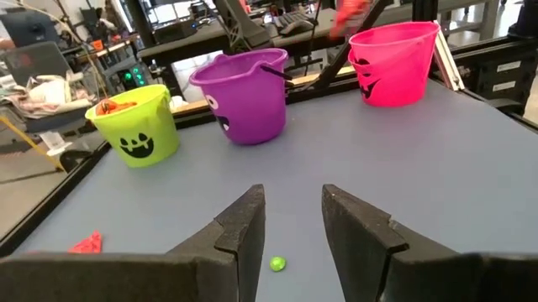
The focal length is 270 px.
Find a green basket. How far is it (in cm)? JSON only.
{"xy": [137, 129], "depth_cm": 46.7}
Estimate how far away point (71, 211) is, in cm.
43.3
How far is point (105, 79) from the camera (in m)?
3.721
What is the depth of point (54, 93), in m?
2.480
